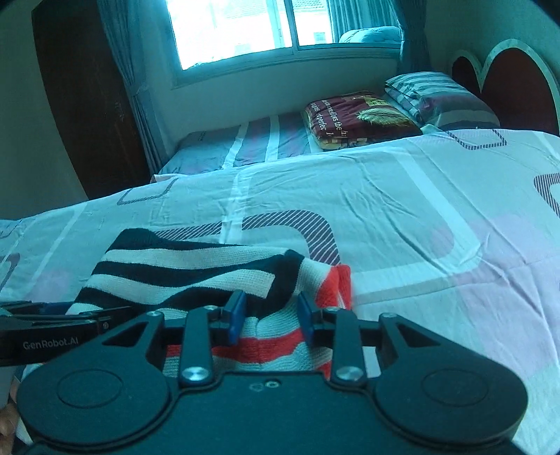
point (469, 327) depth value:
5.4 in
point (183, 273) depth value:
6.9 in
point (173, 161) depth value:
49.8 in
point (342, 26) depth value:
80.1 in
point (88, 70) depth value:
50.1 in
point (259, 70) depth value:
56.1 in
